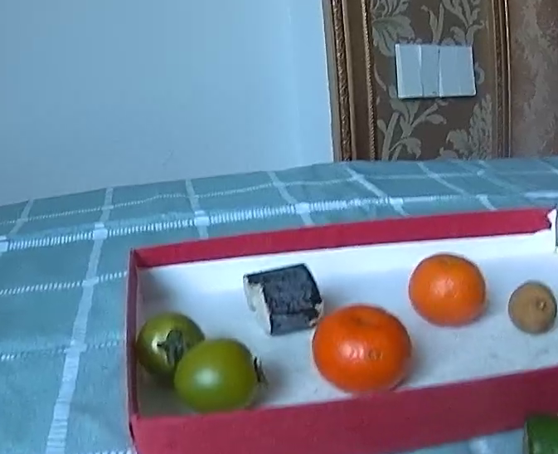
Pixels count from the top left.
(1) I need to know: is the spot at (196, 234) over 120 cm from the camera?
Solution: No.
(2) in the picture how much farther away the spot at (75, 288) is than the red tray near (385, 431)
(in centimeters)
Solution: Approx. 18.9 cm.
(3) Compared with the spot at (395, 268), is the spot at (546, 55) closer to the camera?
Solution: No.
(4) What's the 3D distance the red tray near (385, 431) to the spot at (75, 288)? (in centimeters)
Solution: Approx. 26.7 cm.
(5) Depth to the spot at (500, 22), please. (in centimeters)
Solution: Approx. 106.7 cm.
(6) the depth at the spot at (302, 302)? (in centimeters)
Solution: Approx. 31.9 cm.
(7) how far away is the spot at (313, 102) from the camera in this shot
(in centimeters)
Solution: Approx. 97.4 cm.
